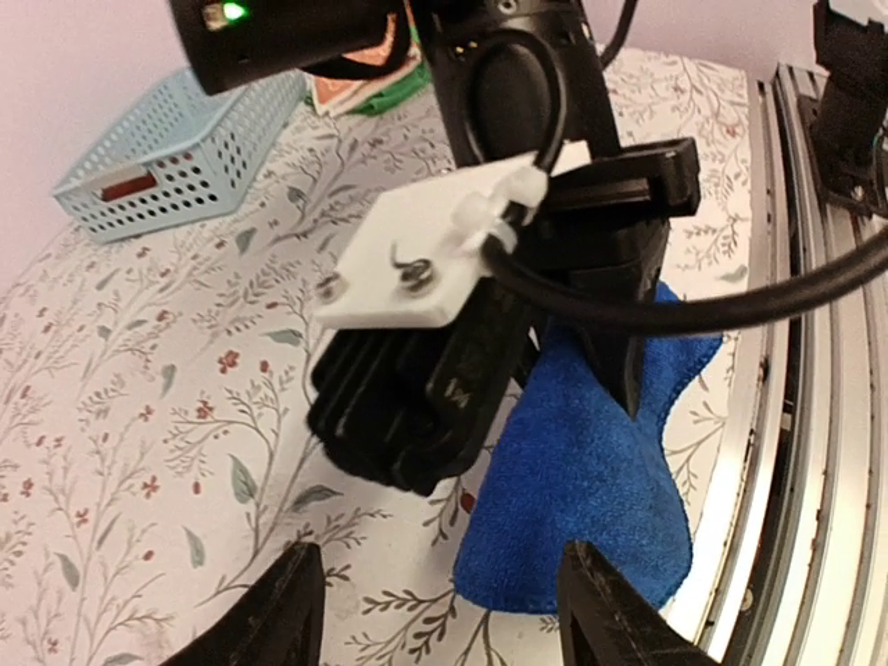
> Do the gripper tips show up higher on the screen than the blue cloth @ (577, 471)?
No
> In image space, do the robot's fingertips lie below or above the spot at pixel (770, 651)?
Above
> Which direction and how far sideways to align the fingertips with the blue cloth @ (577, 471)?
Right: 4.1 cm
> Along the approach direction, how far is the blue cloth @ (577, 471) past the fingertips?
Roughly 3.8 cm
